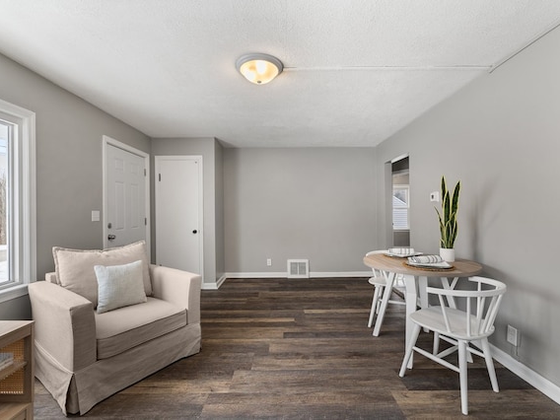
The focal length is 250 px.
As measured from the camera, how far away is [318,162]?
4.42 meters

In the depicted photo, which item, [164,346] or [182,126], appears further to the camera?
[182,126]

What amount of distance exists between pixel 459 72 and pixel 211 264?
3666 mm

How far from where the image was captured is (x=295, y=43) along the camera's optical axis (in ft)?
5.48

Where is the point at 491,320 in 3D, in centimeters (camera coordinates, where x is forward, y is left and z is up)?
(151, -130, -68)

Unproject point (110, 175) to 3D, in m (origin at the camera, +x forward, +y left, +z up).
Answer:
(2.91, 1.98, 0.41)

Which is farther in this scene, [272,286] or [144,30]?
[272,286]

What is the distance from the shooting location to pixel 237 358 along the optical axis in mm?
2034

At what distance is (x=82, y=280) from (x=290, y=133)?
9.56 feet

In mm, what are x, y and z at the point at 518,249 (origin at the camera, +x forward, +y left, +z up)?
(1781, -1723, -290)

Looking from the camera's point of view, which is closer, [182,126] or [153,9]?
[153,9]

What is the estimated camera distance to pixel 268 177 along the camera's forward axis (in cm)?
441

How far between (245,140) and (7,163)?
268cm

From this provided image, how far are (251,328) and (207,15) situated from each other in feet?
8.53

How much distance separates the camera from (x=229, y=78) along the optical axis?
6.89ft

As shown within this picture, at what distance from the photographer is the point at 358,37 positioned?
1603mm

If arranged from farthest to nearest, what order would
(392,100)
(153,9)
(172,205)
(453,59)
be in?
(172,205), (392,100), (453,59), (153,9)

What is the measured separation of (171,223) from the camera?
382 cm

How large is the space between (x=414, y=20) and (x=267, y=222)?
340 cm

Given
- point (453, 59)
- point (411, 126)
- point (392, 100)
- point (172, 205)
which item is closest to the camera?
point (453, 59)

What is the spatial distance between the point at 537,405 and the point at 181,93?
3525 mm

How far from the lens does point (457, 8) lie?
1373mm

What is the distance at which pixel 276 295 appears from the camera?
353cm
